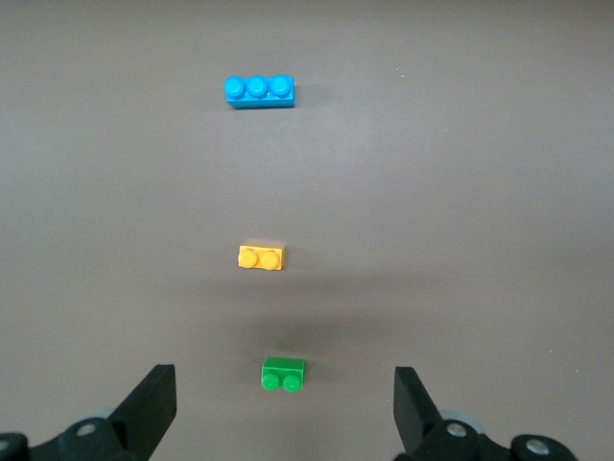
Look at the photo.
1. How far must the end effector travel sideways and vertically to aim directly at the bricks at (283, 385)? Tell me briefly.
Approximately 1.2 inches to the left and 7.7 inches down.
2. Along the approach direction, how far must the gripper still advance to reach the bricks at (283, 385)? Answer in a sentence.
It's 14.6 inches.
